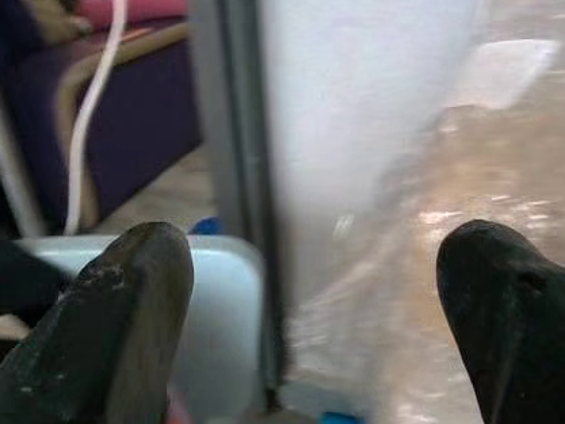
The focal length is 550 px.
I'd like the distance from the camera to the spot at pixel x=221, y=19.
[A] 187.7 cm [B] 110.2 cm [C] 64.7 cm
[C] 64.7 cm
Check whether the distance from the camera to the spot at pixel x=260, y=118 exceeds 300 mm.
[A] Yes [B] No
[A] Yes
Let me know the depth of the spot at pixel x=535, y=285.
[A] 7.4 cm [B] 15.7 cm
[A] 7.4 cm
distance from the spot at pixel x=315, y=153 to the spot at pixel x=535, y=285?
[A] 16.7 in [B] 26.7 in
[B] 26.7 in
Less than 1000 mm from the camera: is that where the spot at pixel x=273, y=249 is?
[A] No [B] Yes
[B] Yes
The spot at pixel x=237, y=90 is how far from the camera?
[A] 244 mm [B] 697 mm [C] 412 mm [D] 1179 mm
[B] 697 mm
